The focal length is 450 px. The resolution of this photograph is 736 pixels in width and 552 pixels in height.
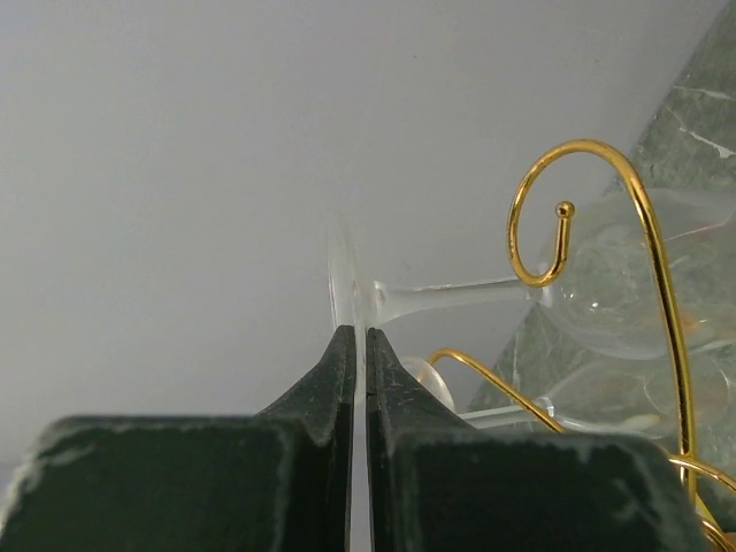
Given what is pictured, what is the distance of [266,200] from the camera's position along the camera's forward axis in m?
0.427

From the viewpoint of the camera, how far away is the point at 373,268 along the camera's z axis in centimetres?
51.4

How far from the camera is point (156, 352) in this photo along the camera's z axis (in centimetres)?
50.3

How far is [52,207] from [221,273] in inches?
6.10

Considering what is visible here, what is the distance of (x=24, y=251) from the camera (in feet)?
1.300

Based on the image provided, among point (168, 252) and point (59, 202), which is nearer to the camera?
point (59, 202)

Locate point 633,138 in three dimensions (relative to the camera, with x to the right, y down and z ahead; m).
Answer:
(0.293, -0.154, 0.490)

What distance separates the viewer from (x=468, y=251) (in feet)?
1.759

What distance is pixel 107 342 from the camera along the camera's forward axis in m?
0.476

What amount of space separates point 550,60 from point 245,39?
272mm

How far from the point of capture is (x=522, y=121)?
44.4cm

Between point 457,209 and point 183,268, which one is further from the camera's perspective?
point 457,209

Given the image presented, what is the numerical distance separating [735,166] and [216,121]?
0.457 m

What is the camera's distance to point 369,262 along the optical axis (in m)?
0.507

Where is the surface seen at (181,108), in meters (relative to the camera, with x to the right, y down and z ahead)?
(-0.149, -0.137, 0.359)

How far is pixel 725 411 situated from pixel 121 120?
56.8 centimetres

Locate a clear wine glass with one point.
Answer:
(610, 299)
